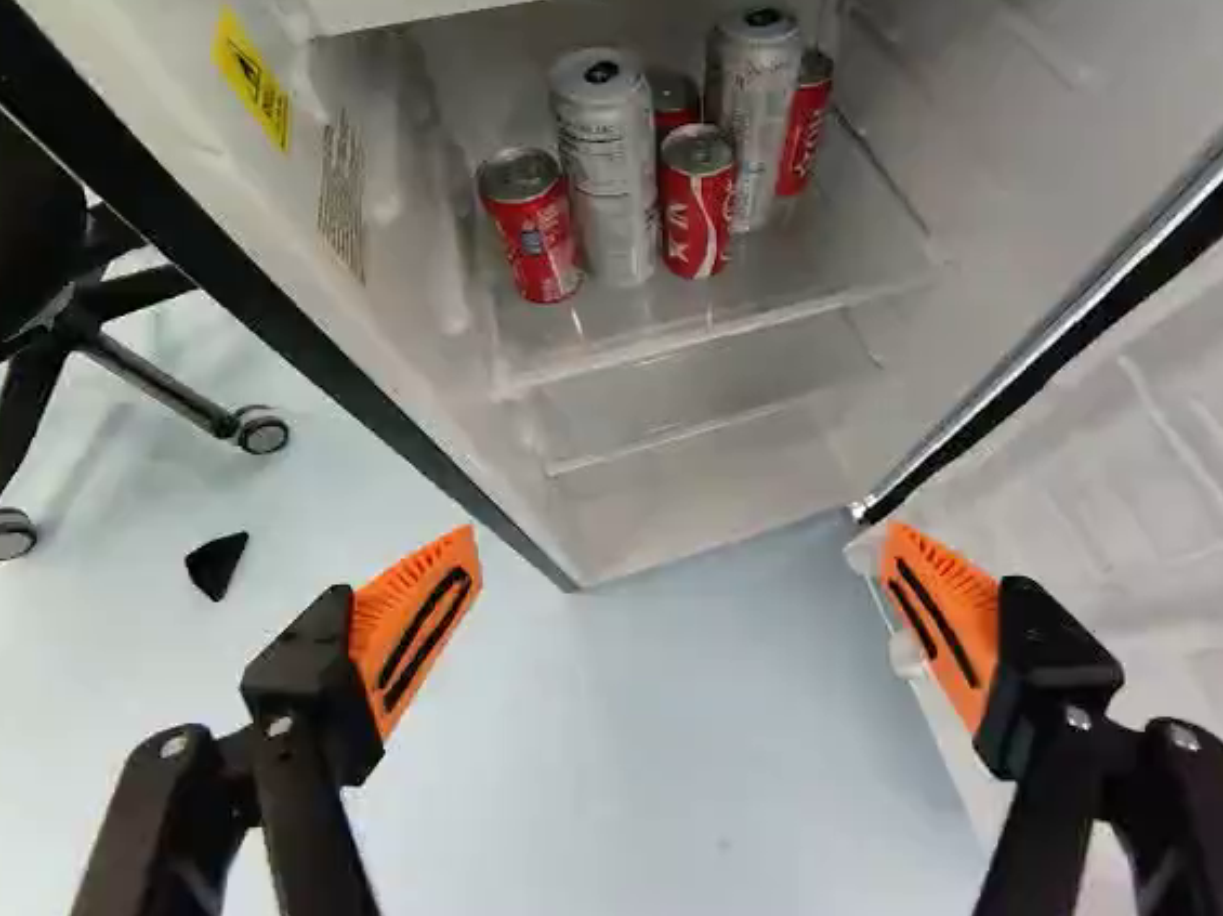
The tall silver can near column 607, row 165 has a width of 0.058 m.
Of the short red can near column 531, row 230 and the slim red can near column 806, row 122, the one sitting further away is the slim red can.
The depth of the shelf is 0.411 m.
